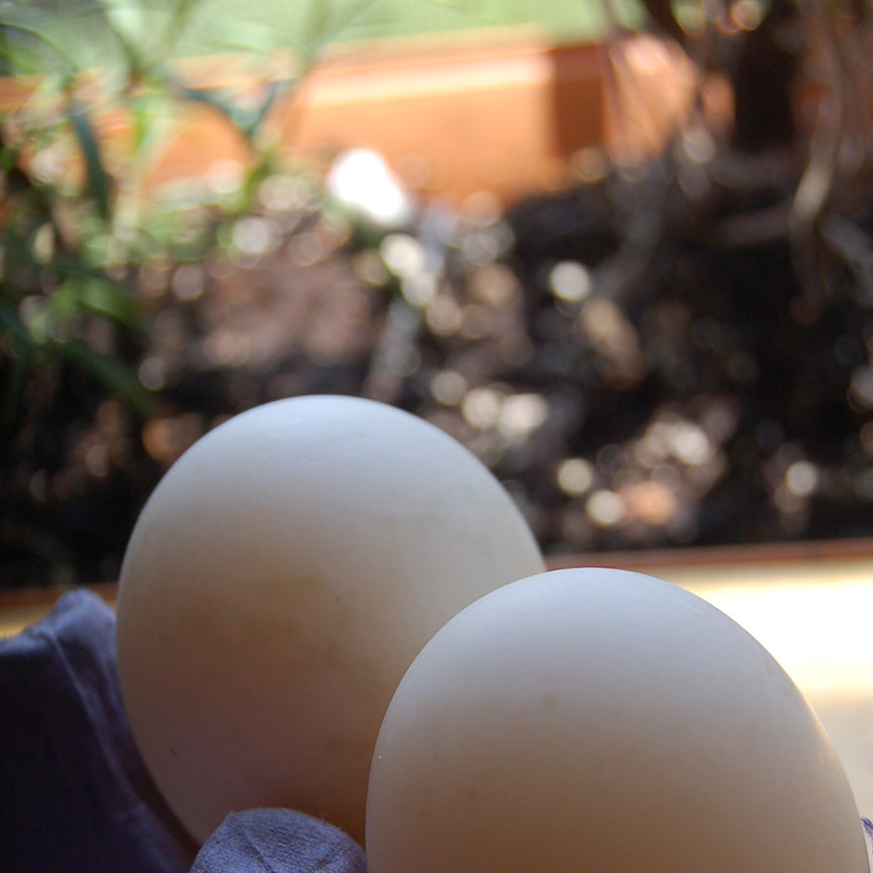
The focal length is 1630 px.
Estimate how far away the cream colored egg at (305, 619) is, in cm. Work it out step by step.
Edge pixels: (355, 397), (355, 840)
Real span: about 4.5 cm
Apparent span = 840 - 397 = 443 px
Distance from the camera = focal length * real span / apparent span = 1630 * 4.5 / 443 = 16.6 cm
